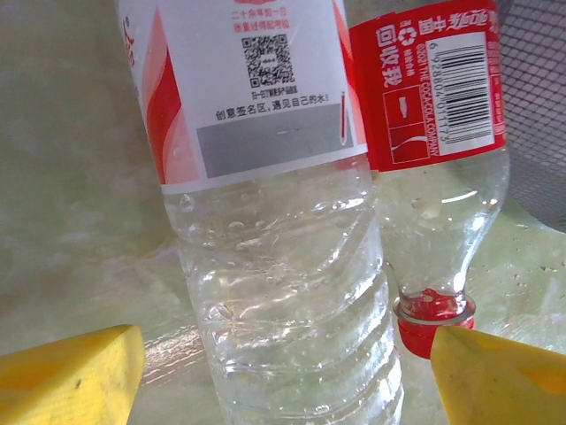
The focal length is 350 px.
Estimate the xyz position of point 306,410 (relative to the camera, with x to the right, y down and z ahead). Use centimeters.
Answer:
(1.0, 8.9, 15.5)

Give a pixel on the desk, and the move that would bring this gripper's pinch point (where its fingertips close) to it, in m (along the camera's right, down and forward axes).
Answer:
(70, 177), offset (-0.075, -0.042, 0.025)

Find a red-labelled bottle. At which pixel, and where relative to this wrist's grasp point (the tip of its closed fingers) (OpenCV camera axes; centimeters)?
(433, 124), offset (4.4, -5.6, 0.8)

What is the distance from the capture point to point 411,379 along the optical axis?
18.8cm

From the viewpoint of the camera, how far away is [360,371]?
16.1cm

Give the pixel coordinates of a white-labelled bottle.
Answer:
(274, 230)

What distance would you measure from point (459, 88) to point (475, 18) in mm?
21

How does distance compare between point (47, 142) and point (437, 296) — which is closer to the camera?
point (47, 142)

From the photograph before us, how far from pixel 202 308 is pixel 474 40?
130mm

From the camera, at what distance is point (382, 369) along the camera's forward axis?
172 millimetres

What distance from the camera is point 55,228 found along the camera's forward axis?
12.0 cm

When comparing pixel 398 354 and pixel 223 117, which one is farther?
pixel 398 354

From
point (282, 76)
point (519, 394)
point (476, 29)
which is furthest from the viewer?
point (476, 29)

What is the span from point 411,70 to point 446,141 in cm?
2.3

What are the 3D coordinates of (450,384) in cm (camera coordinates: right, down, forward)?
(4.1, 4.2, 8.5)

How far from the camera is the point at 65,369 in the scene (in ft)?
0.217

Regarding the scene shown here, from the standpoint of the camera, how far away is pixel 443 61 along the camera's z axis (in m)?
0.101

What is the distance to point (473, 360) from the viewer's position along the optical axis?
2.95 inches

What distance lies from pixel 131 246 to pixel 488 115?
0.130 m

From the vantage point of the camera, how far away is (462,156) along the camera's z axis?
10.6 centimetres
